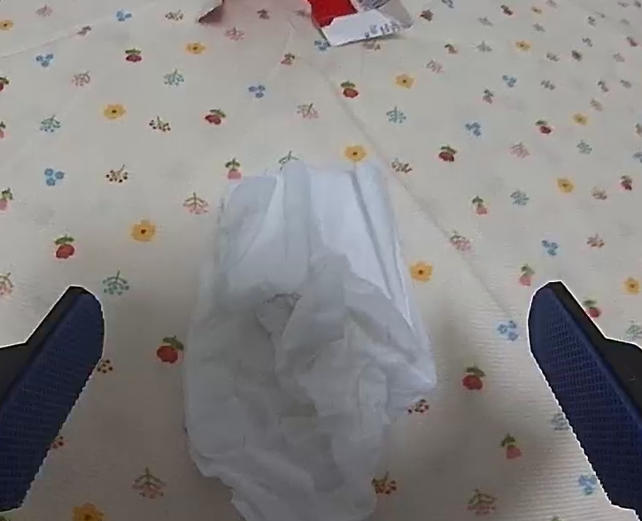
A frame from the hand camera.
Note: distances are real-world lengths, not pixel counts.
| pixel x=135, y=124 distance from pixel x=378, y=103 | 94 mm |
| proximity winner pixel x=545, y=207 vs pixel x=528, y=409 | pixel x=528, y=409 |
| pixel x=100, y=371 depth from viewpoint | 140 mm |
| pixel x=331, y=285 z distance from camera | 141 mm |
